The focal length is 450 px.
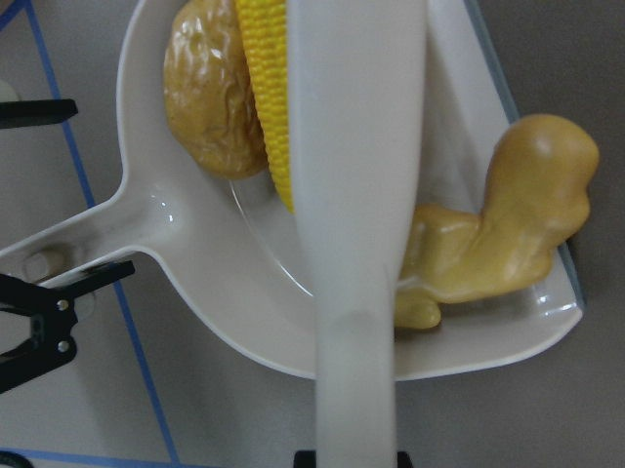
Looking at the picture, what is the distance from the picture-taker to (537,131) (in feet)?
0.57

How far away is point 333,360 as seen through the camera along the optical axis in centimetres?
12.5

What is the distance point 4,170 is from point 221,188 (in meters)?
0.27

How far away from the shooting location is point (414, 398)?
0.806 ft

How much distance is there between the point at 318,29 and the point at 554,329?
0.16m

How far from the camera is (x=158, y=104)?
23.7cm

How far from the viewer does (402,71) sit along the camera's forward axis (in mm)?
120

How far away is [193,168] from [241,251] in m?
0.06

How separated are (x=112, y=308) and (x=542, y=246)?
0.32 metres

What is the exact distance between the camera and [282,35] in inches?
6.85

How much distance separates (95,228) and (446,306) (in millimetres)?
193

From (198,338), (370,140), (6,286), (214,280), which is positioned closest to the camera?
(370,140)

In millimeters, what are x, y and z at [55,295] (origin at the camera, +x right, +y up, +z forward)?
(-126, -31, 220)

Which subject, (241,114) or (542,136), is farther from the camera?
(241,114)

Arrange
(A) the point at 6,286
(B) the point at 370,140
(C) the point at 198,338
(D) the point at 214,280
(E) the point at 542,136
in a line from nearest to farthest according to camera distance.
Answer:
(B) the point at 370,140 < (E) the point at 542,136 < (A) the point at 6,286 < (D) the point at 214,280 < (C) the point at 198,338

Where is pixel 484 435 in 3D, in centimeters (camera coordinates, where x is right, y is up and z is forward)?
(8.7, -10.3, 23.0)

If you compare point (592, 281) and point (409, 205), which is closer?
point (409, 205)

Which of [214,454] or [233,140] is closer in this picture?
[233,140]

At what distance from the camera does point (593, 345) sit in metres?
0.20

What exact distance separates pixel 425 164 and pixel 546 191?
5.9 centimetres

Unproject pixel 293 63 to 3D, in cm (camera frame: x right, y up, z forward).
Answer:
(-0.6, 4.6, 12.4)

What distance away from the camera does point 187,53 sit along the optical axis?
0.21 m

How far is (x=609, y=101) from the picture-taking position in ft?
0.57
